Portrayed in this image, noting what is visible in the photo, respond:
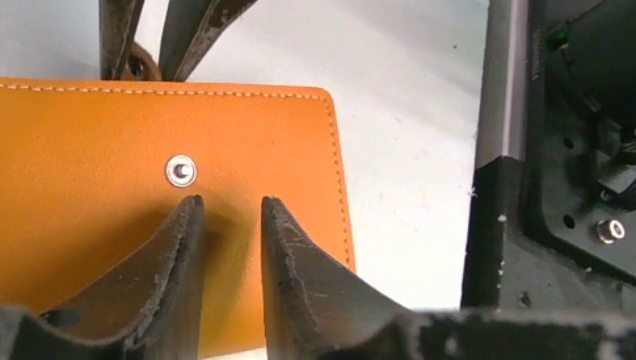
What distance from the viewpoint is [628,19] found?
0.840 ft

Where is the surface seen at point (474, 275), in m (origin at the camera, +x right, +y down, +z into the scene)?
(0.059, 0.036, 0.232)

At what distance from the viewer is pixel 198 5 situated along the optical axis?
13.0 centimetres

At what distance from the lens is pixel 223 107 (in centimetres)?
15.9

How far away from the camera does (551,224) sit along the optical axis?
0.24 m

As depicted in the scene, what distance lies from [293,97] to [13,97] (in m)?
0.08

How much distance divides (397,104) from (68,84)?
0.475 ft

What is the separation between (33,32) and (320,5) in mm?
121

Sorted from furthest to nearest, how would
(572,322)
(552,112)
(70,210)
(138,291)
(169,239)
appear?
(552,112) > (70,210) > (169,239) > (138,291) > (572,322)

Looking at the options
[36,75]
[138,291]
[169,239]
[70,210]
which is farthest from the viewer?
[36,75]

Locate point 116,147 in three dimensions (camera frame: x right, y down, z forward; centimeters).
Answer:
(-5.2, -0.8, 13.9)

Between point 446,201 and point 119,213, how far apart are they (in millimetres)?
141

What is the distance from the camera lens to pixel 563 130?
270mm

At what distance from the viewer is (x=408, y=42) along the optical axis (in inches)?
10.26

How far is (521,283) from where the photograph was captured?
0.779ft

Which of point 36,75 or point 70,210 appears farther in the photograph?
point 36,75

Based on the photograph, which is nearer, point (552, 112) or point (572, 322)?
point (572, 322)

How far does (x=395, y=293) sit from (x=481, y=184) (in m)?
0.07

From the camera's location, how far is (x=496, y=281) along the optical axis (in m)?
0.23

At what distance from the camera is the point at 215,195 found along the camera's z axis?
0.501 feet

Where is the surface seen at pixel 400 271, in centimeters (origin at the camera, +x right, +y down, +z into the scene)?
(2.9, 3.3, 21.3)

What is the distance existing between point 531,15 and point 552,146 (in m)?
0.09

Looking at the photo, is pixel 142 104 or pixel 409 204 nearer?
pixel 142 104
